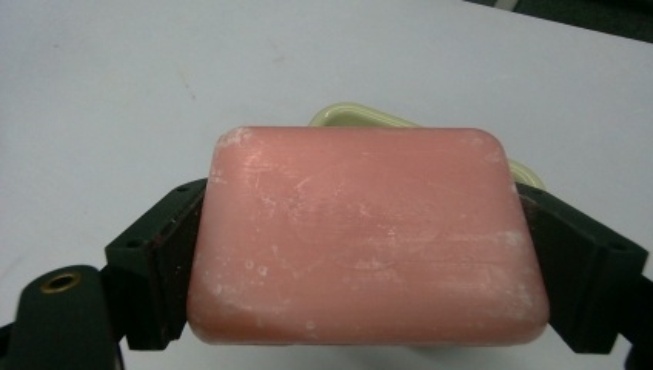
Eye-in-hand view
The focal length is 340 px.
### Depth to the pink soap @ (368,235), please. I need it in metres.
Around 0.072 metres

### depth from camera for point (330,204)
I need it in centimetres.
Around 7.6 centimetres

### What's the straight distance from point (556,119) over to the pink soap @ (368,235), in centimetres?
Around 20.2 centimetres

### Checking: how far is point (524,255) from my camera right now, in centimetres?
Around 7.0 centimetres

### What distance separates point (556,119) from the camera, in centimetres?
Around 21.0 centimetres

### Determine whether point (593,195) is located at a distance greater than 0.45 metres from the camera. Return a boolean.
False

